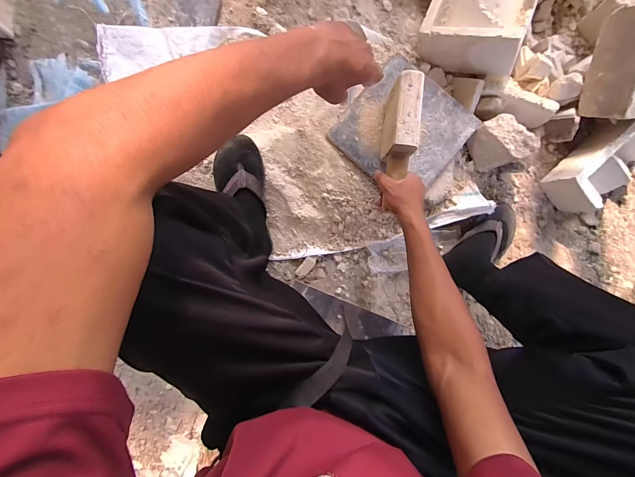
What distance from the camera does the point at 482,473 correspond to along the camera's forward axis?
0.28 meters

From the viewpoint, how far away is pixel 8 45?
2.123ft

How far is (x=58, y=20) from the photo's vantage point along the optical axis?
664 millimetres

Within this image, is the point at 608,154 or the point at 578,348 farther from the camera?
the point at 608,154

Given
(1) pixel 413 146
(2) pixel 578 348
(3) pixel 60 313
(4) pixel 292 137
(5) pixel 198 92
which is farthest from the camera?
(4) pixel 292 137

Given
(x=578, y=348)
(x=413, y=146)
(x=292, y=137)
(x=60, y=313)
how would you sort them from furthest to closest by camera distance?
1. (x=292, y=137)
2. (x=413, y=146)
3. (x=578, y=348)
4. (x=60, y=313)

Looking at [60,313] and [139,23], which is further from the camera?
[139,23]

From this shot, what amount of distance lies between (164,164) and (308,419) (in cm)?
28.6

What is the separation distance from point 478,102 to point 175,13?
710 millimetres

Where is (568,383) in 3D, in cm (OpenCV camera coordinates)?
(28.9, 16.6, 34.7)

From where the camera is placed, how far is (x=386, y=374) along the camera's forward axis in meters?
0.43

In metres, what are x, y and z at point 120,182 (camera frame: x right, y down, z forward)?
(-0.111, -0.032, 0.171)

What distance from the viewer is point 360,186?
668 mm

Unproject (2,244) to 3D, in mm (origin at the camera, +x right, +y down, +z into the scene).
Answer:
(-145, 3, 140)

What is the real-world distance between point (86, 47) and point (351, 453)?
35.60 inches

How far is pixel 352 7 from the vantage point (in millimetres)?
690

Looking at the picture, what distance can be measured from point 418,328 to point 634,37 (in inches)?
27.90

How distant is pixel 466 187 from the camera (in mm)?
729

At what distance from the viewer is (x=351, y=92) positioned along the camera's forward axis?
0.65 meters

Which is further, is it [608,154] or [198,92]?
[608,154]

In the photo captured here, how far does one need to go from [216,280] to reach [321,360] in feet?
0.56

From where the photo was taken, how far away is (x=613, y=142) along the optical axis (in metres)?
0.66

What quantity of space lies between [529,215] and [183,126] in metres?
0.83
